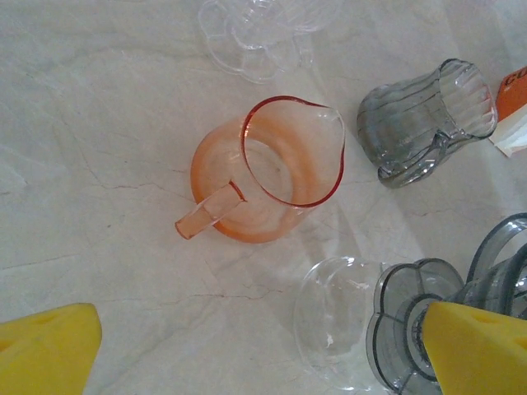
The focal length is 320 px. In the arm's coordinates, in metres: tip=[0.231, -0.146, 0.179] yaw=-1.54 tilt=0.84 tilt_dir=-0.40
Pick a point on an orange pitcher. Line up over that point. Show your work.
Orange pitcher: pixel (268, 166)
Where the gripper would land: (165, 305)
Error right in the picture ≈ 0.081 m
Error up in the picture ≈ 0.119 m
Picture right, in the arm's axes = (cos(yaw), sin(yaw)) = (cos(-1.54), sin(-1.54)) = (0.031, -1.000)
Picture up, in the arm's axes = (-sin(yaw), cos(yaw)) = (1.000, 0.031)
Move = error right × picture right + error up × picture up = 0.081 × (0.031, -1.000) + 0.119 × (1.000, 0.031) = (0.122, -0.077) m
Goal = tip + move = (0.231, -0.146) + (0.122, -0.077) = (0.353, -0.223) m
Length of the move = √(0.122² + (-0.077)²) = 0.144 m
Lined up to begin with (within 0.02 m)? 0.144 ≥ 0.02, so no
